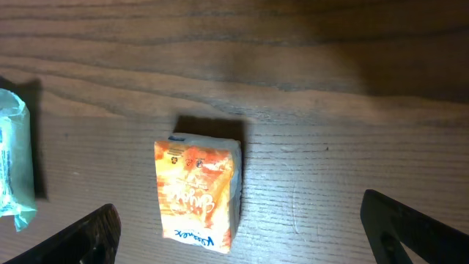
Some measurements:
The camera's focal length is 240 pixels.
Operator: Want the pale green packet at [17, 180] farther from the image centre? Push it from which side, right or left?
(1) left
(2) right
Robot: 2
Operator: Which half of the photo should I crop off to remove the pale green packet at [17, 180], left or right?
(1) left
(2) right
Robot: 1
